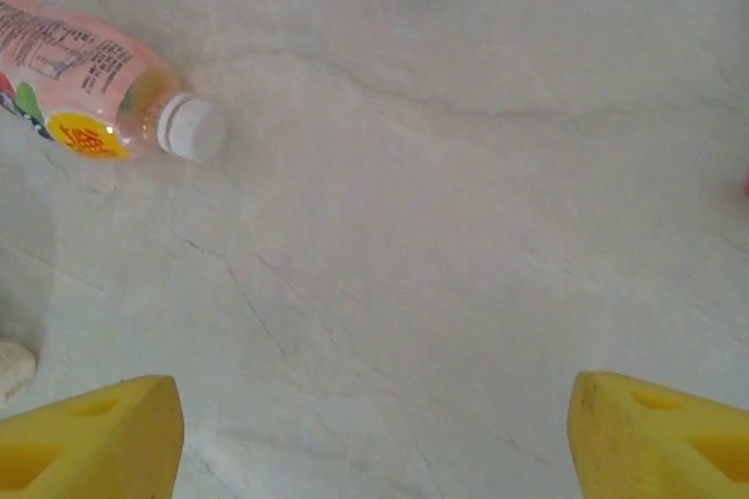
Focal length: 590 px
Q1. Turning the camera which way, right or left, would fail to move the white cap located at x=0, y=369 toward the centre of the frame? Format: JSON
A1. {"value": "right"}

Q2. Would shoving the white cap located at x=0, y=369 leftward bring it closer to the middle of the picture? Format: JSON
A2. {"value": "no"}

